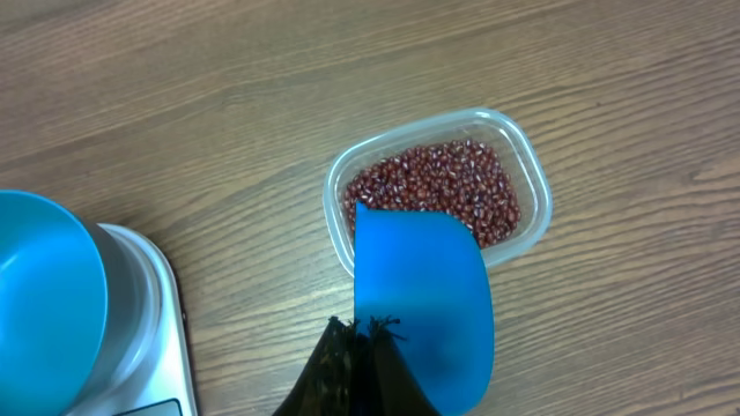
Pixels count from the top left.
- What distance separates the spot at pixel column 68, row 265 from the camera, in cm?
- 30.4 centimetres
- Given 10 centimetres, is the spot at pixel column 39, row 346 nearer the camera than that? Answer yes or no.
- No
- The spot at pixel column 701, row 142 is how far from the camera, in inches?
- 13.7 inches
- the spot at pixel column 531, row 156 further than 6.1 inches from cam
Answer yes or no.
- Yes
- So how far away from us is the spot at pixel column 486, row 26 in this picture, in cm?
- 38.6 centimetres
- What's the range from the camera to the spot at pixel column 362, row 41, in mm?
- 386 millimetres
